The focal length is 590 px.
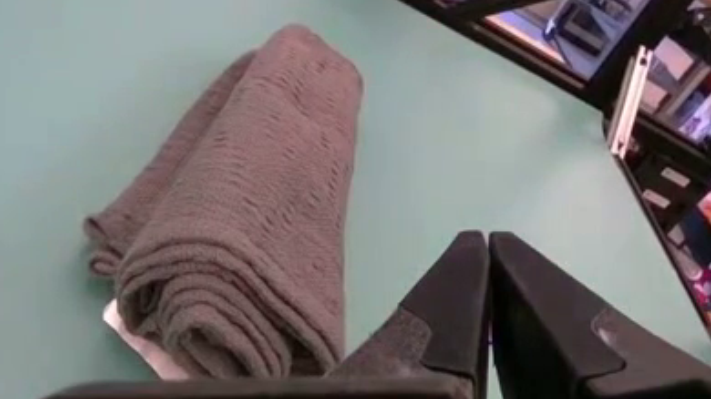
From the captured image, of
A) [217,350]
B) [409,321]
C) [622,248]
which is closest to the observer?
[409,321]

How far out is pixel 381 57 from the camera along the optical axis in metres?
0.550

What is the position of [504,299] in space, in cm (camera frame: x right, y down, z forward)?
(2.2, 1.5, 8.6)

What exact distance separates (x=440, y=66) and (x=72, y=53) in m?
0.372

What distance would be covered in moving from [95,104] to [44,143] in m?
0.042

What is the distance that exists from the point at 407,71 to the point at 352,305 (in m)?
0.310

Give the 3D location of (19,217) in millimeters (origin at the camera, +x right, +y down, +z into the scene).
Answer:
(-131, 6, 252)

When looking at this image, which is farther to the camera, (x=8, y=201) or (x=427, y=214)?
(x=427, y=214)

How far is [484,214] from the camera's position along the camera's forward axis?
0.431 metres

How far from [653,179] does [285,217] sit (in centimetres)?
82.0

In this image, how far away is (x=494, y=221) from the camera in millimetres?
432

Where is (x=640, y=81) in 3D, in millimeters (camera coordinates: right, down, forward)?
(384, -159, 743)

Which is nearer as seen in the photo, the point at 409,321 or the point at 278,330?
the point at 409,321

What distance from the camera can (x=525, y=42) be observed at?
0.763 meters

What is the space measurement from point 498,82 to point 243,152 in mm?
477

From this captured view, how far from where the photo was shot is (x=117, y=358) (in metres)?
0.230

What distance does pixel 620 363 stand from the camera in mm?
59

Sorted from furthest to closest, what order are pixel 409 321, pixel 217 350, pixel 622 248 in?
pixel 622 248 > pixel 217 350 > pixel 409 321

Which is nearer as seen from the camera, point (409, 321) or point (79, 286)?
point (409, 321)

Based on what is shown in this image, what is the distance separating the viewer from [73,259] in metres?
0.249

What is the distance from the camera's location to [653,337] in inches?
2.50

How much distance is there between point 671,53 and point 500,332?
84.6 centimetres

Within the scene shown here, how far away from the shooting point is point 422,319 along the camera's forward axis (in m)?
0.072
